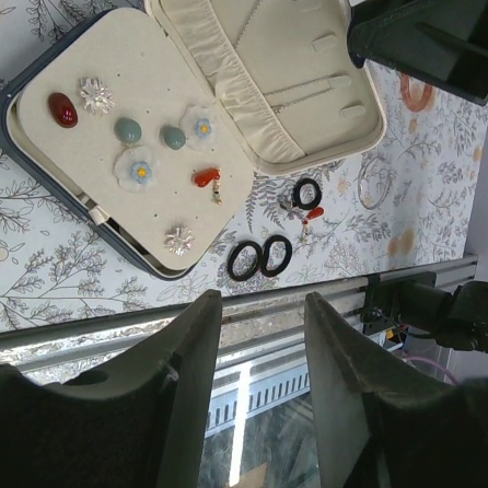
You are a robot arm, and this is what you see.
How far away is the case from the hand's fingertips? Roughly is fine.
Around 186 mm, I'd say.
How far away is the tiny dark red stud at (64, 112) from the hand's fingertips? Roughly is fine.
Around 155 mm, I'd say.
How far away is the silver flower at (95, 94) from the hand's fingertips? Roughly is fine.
Around 162 mm, I'd say.
